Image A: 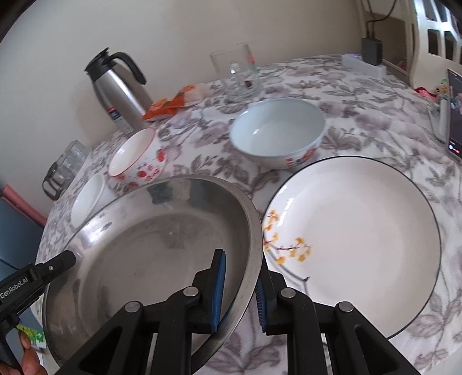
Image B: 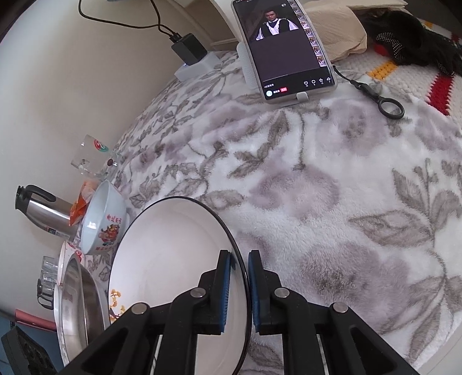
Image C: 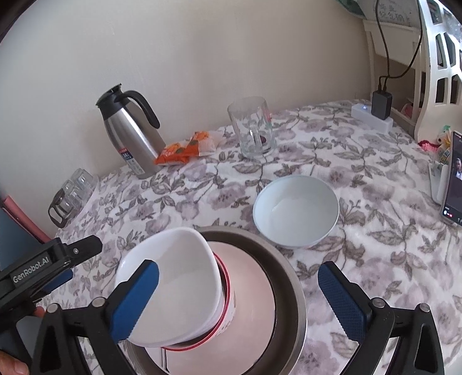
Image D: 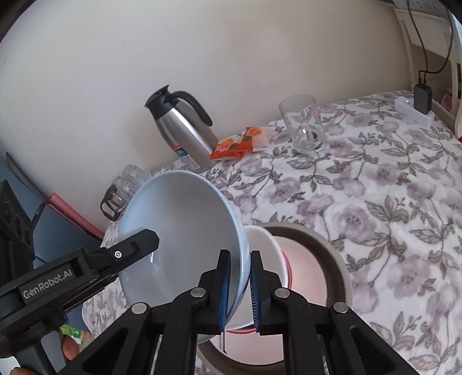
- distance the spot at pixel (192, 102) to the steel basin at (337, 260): 17.2 in
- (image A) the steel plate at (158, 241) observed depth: 7.1 in
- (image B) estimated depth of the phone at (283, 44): 5.8 in
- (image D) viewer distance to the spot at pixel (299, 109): 13.0 in
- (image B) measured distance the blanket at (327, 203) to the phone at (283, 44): 6.2 in
